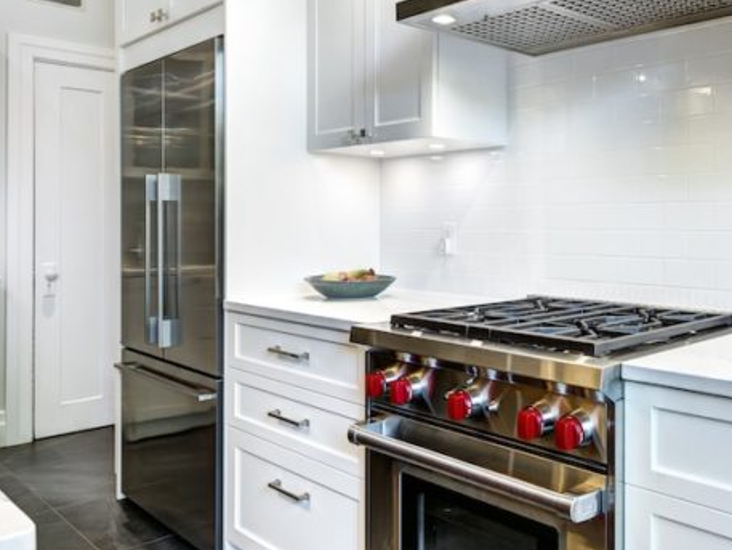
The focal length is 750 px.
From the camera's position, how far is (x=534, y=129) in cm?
246

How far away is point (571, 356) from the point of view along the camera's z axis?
59.7 inches

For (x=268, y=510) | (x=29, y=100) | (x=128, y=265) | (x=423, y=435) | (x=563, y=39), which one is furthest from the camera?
(x=29, y=100)

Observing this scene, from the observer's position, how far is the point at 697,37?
1952mm

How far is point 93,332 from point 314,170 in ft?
8.09

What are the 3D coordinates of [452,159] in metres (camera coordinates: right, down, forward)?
(0.34, -0.44, 2.77)

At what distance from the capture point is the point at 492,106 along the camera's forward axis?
8.24 feet

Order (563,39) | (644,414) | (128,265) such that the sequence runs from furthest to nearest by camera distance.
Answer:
(128,265) > (563,39) > (644,414)

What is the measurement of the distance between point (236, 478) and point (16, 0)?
328 centimetres

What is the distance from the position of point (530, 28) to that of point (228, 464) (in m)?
1.85

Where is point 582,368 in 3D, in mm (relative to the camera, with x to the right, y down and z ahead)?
(439, 187, 1455)

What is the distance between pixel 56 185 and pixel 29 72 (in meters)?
0.64

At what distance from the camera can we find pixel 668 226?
206 centimetres

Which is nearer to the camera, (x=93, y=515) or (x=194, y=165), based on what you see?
(x=194, y=165)

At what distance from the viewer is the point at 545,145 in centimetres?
243

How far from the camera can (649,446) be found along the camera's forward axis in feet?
4.68

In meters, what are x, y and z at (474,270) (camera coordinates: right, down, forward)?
(0.41, -0.02, 2.69)

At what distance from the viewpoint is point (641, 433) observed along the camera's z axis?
144cm

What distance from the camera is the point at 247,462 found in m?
2.77

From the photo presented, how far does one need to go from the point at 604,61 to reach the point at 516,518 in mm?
1395

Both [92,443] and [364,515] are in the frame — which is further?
[92,443]

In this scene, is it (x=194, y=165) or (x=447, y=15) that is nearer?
(x=447, y=15)

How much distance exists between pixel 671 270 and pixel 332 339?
3.34ft
